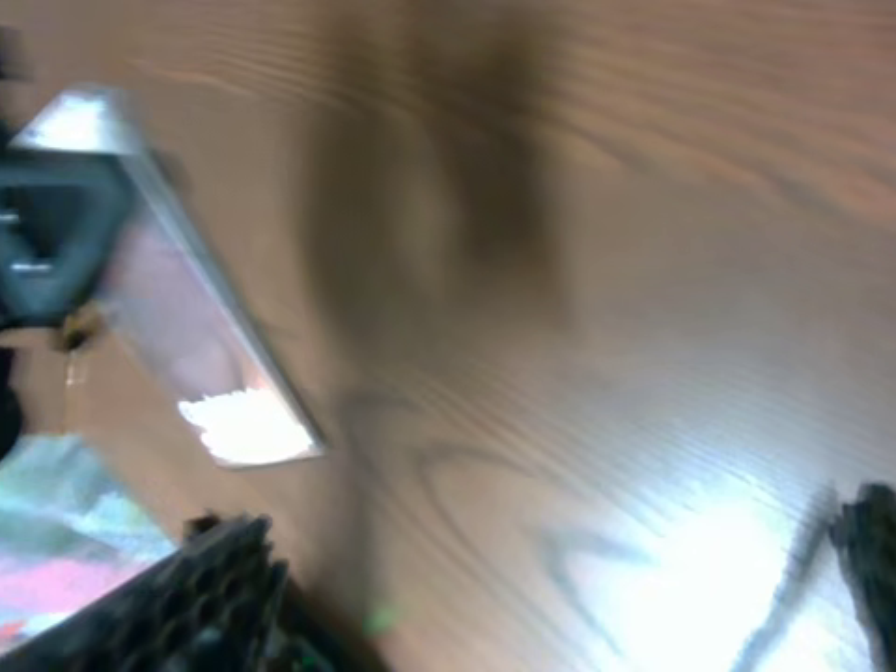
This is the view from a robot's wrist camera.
Sideways adjustment for the phone seen at <196, 336>? I need it in millimeters. 138 mm left
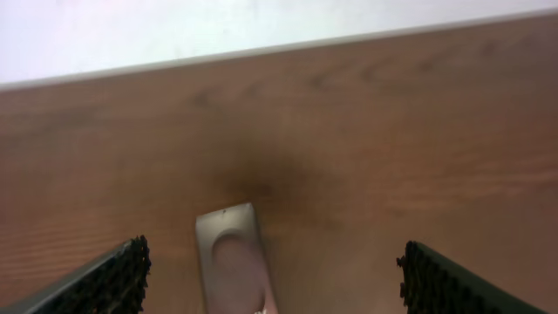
Sideways adjustment for the phone seen at <234, 266>? I need it in millimeters. 56 mm left
